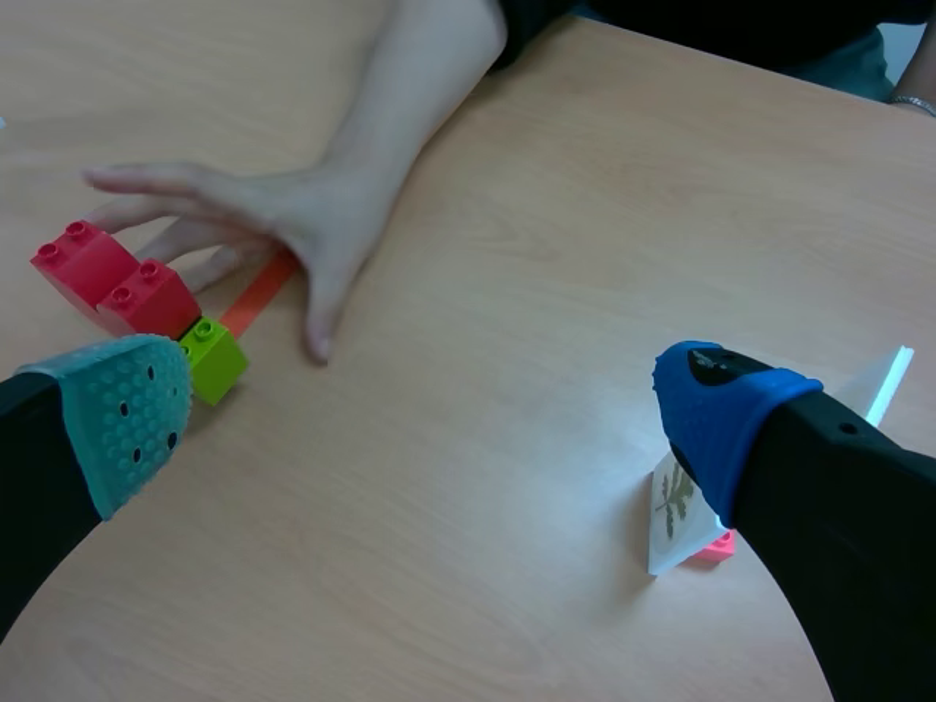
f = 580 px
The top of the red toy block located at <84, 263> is 10 centimetres above the table.
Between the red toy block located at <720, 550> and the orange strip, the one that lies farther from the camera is the orange strip.
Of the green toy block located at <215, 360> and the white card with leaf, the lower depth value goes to the white card with leaf.
